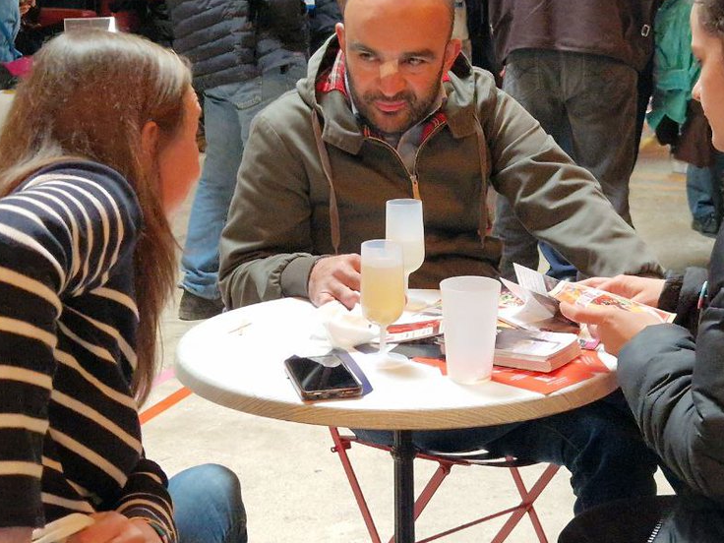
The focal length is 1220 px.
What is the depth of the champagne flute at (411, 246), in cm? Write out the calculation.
Opposite edges: (400, 198), (405, 285)
Physical size: about 14.6 cm
Size in pixels = sqrt((405 - 400)^2 + (285 - 198)^2) = 87 px
Distance = focal length * physical size / size in pixels = 1220 * 14.6 / 87 = 204.7 cm
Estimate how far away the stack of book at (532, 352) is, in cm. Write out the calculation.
Opposite edges: (494, 346), (580, 354)
Physical size: about 12.5 cm
Size in pixels = sqrt((580 - 494)^2 + (354 - 346)^2) = 86 px
Distance = focal length * physical size / size in pixels = 1220 * 12.5 / 86 = 177.3 cm
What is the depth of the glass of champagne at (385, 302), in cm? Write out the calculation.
Opposite edges: (382, 239), (382, 351)
Physical size: about 16.3 cm
Size in pixels = 351 - 239 = 112 px
Distance = focal length * physical size / size in pixels = 1220 * 16.3 / 112 = 177.6 cm
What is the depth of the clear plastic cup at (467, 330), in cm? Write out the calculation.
Opposite edges: (470, 275), (470, 385)
Physical size: about 15.0 cm
Size in pixels = 385 - 275 = 110 px
Distance = focal length * physical size / size in pixels = 1220 * 15.0 / 110 = 166.4 cm
